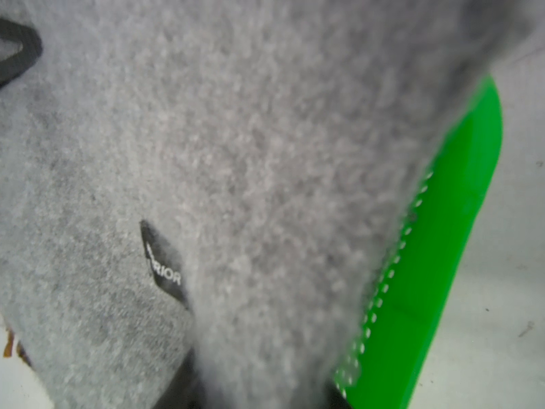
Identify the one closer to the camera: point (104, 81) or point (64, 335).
point (104, 81)
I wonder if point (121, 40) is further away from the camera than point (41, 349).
No
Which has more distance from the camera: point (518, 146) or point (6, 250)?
point (518, 146)
